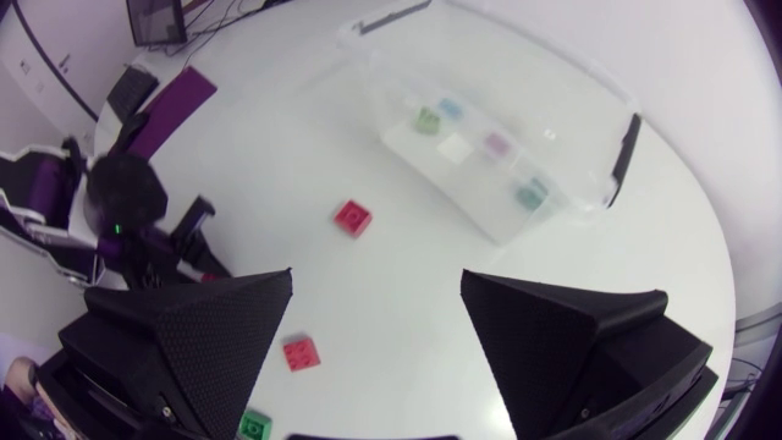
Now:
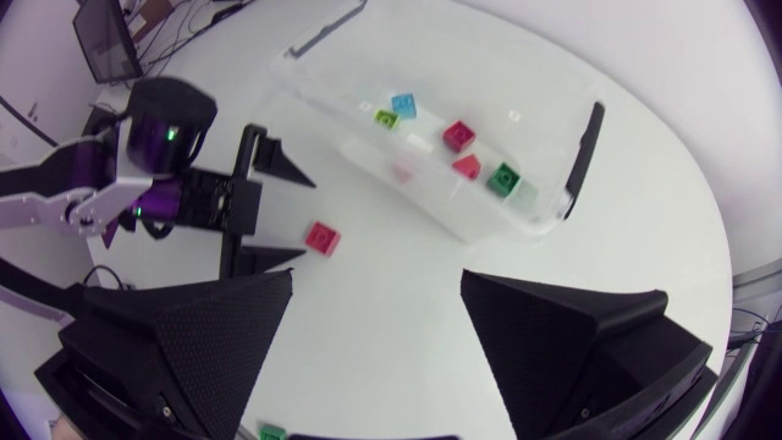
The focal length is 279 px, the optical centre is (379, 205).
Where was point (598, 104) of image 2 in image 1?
[636, 115]
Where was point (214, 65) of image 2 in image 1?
[262, 44]
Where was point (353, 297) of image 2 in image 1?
[375, 283]
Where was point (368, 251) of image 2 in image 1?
[397, 238]
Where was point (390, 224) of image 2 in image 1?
[423, 215]
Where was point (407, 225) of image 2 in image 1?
[440, 218]
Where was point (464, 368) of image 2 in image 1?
[480, 373]
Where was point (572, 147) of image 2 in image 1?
[613, 148]
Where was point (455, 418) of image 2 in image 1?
[461, 428]
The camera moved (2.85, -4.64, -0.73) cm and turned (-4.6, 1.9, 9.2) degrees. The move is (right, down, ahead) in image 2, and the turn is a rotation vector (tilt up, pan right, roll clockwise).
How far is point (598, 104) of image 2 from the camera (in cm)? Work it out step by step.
Same point in image 1: (636, 115)
Lens distortion: too large to triangulate
Depth by eye ≈ 17.0 cm
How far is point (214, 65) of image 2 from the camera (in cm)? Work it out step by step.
Same point in image 1: (262, 44)
Lens distortion: too large to triangulate
Depth by eye ≈ 52.0 cm
